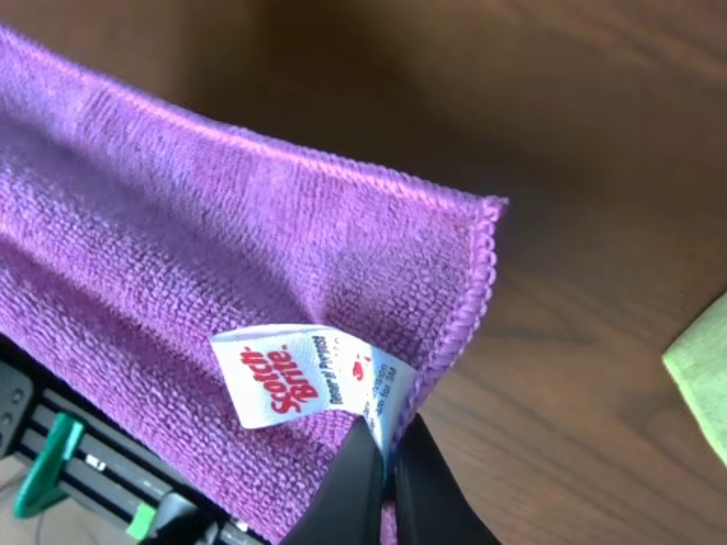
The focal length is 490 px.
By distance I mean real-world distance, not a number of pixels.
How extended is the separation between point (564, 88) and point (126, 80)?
0.334m

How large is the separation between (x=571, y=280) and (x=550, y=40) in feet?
0.544

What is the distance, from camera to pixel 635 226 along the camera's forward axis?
0.313 m

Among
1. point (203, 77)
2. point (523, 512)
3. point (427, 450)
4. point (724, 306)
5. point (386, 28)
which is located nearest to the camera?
point (427, 450)

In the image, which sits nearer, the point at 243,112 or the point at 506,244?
the point at 506,244

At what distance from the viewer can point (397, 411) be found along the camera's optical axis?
3.34 inches

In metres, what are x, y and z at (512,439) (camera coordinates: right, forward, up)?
(0.099, 0.322, -0.111)

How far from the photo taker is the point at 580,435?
313 millimetres

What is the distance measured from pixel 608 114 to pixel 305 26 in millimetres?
226

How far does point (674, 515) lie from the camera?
299 millimetres

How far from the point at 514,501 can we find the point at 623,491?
69mm

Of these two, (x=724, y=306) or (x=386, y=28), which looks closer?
(x=724, y=306)

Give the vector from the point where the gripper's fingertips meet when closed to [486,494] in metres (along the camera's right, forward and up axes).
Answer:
(0.079, 0.228, -0.113)

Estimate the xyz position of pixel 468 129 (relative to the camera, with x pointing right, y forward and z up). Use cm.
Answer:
(7.3, 33.9, 10.0)

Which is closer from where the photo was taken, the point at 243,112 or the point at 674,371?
the point at 674,371

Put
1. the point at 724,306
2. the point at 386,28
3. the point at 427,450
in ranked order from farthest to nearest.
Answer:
the point at 386,28
the point at 724,306
the point at 427,450

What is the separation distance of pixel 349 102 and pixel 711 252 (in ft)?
0.862

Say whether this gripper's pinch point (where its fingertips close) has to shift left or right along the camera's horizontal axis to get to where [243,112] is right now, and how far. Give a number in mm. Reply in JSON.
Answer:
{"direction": "left", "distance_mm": 94}

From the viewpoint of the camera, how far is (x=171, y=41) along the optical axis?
0.390 metres

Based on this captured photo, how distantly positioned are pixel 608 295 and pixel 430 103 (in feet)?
0.583

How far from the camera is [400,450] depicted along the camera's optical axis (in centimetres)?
7.6

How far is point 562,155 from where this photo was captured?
0.325 meters

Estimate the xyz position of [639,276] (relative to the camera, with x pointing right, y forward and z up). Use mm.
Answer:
(179, 311, -2)

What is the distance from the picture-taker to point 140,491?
0.359 metres

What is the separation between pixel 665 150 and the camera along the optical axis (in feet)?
1.022

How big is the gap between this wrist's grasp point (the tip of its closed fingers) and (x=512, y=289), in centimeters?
25.3

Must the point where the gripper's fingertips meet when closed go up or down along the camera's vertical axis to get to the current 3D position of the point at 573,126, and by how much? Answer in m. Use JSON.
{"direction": "up", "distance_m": 0.133}
